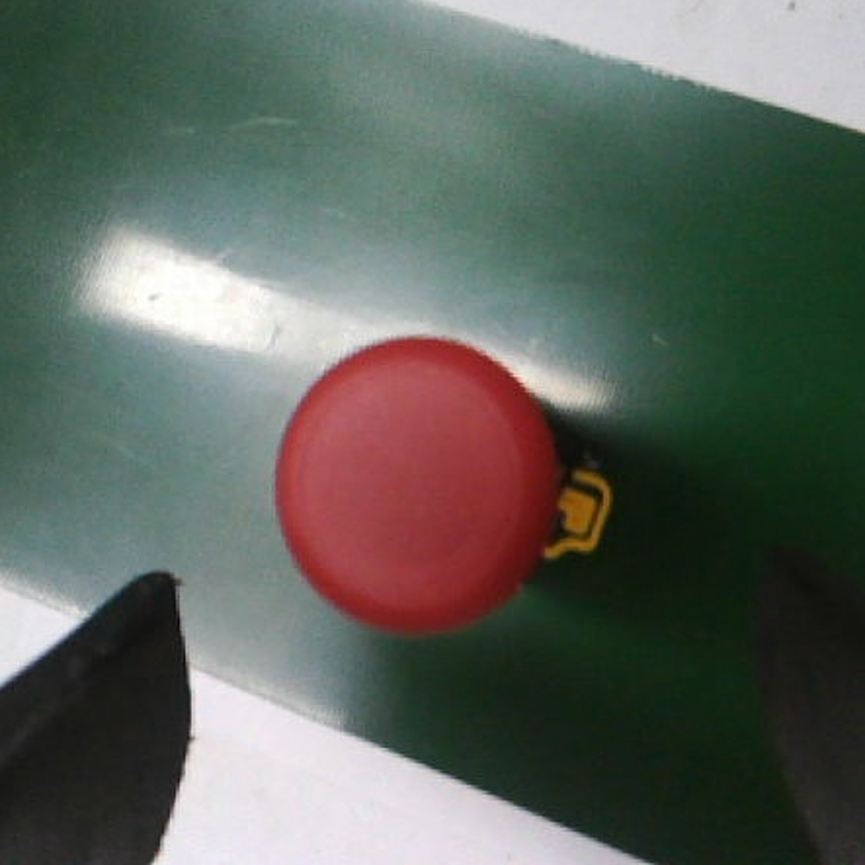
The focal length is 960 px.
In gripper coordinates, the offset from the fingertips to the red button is 0.009m left, 0.017m up and 0.011m forward.
